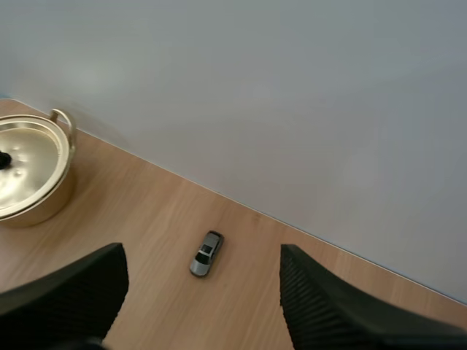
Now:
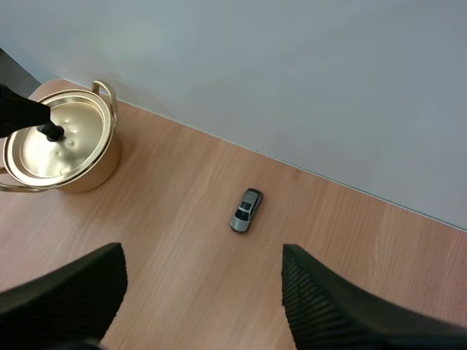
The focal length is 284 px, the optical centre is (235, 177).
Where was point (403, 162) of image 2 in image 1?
[355, 215]
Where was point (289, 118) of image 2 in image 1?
[255, 167]
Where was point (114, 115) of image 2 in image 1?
[72, 146]
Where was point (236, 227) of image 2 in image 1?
[195, 270]
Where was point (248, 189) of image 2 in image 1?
[209, 232]
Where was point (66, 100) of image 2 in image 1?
[16, 125]
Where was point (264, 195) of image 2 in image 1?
[225, 238]
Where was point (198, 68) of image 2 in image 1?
[169, 112]
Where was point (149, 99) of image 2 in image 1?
[111, 132]
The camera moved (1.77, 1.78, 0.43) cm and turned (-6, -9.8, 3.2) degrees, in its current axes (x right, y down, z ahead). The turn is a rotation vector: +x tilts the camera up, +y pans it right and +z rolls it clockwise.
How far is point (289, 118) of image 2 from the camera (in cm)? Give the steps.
In image 1: (255, 167)
Lens distortion: small
With the camera's turn undone = (255, 167) rotated by (6, 9.8, -3.2) degrees = (304, 134)
Shift in y = 134 - 118 = 16 px
Pixels from centre = 134 - 177 = -43 px
Depth = (focal length × move down - pixels from centre × move ahead) / shift = (284 × 1.78 - (-43) × 0.43) / 16 = (505.52 - (-18.49)) / 16 = 524.01 / 16 = 32.8 cm
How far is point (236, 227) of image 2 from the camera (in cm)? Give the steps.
In image 1: (195, 270)
Lens distortion: small
With the camera's turn undone = (195, 270) rotated by (6, 9.8, -3.2) degrees = (249, 238)
Shift in x = 249 - 236 = 13 px
Pixels from centre = 249 - 235 = 14 px
Depth = (focal length × move right - pixels from centre × move ahead) / shift = (284 × 1.77 - 14 × 0.43) / 13 = (502.68 - 6.02) / 13 = 496.66 / 13 = 38.2 cm
